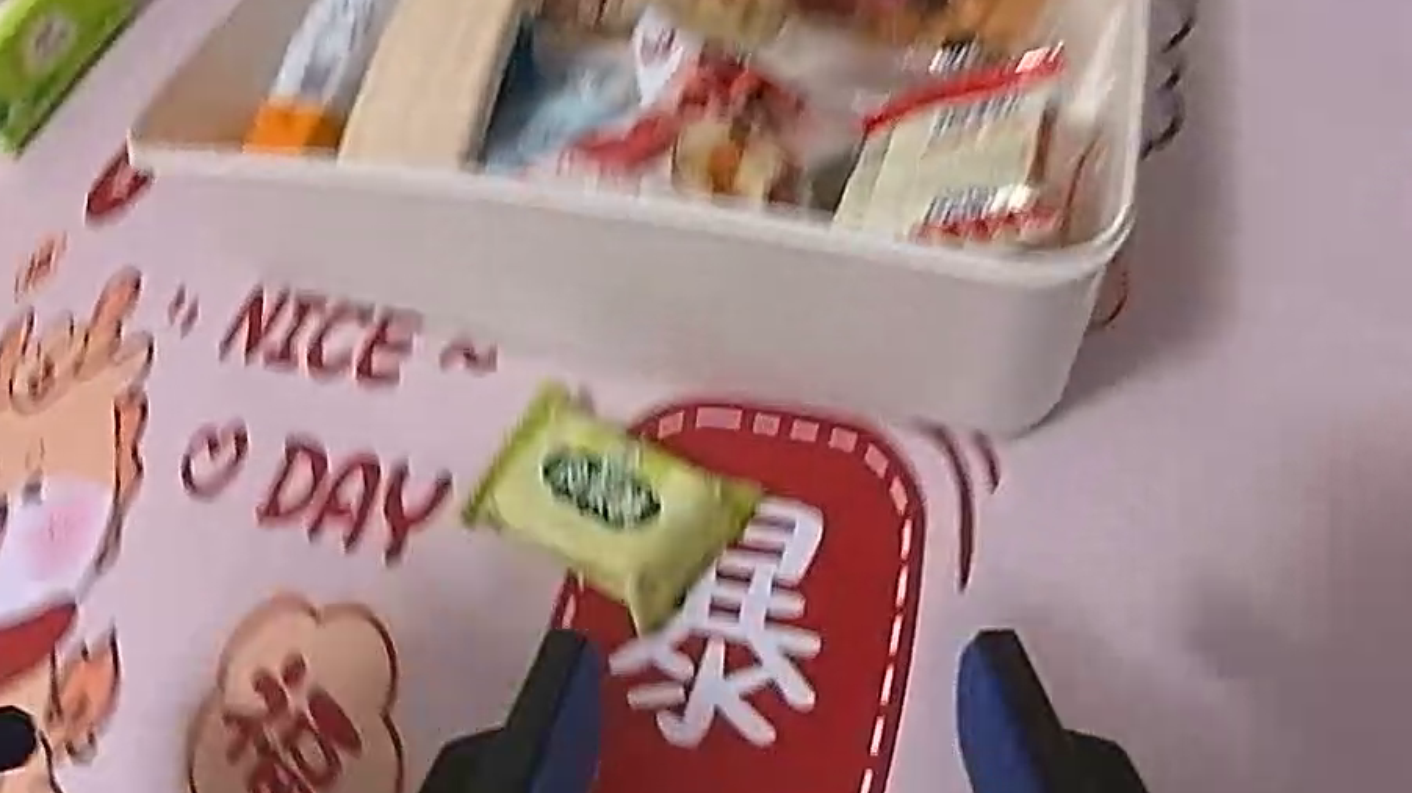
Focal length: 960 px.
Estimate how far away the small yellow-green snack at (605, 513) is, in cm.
25.5
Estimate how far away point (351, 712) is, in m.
0.242
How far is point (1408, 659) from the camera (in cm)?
20.9
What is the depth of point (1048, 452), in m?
0.256
